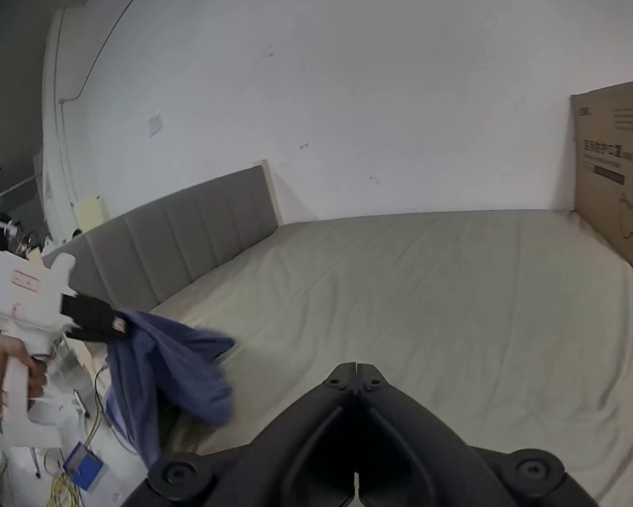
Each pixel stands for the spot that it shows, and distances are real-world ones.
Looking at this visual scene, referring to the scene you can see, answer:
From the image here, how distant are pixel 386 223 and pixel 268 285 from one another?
21.67 inches

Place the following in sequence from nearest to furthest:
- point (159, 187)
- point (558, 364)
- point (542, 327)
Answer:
point (558, 364) → point (542, 327) → point (159, 187)

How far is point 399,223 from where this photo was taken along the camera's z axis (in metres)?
0.985

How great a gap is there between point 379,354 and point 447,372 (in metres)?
0.119

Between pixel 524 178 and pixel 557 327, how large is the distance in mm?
806

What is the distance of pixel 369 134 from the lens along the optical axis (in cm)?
106.9

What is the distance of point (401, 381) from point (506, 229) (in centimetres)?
68.2

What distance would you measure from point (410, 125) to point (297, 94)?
58.4cm

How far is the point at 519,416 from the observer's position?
0.209m

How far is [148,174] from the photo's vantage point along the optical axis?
2105 millimetres

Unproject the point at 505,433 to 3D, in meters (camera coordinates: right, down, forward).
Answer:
(0.219, 0.220, 0.199)

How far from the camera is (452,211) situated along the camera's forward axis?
0.977m

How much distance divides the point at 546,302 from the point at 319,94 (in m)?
1.215

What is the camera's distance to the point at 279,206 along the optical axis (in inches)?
58.41

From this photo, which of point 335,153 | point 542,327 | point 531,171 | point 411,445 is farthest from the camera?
point 335,153

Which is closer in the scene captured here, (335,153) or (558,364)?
(558,364)

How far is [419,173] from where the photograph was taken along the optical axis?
1031 millimetres

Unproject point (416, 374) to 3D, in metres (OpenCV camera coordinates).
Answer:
(0.147, 0.183, 0.337)

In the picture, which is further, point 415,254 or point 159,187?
point 159,187

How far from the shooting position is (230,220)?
116.0cm

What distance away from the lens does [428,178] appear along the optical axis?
3.344 ft

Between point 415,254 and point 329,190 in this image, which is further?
point 329,190

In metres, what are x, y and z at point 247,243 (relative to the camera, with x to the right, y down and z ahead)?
(-0.342, -0.050, 1.245)
